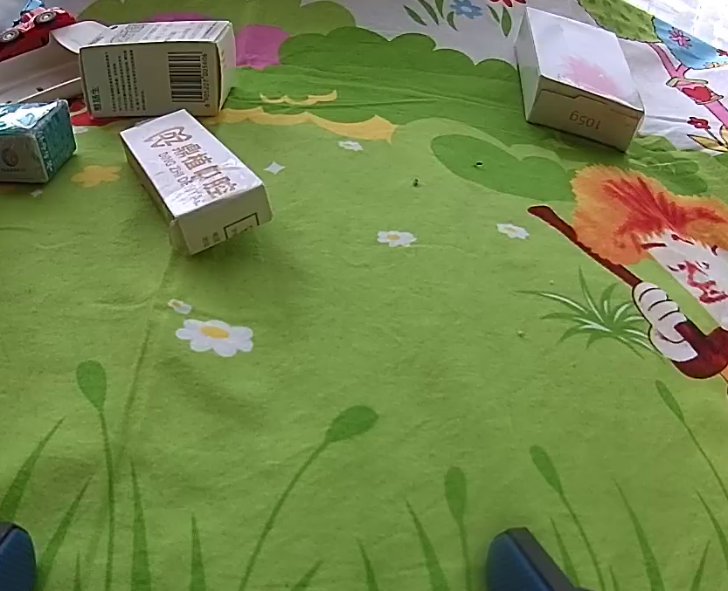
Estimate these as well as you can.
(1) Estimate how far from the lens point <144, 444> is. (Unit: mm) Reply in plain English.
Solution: Looks like 117mm.
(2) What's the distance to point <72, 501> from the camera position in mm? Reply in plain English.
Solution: Point <72, 501> sits about 103mm away.
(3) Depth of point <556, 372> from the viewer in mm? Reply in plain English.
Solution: Its depth is about 156mm.
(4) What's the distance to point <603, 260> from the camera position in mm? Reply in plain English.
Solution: Estimated at 204mm.
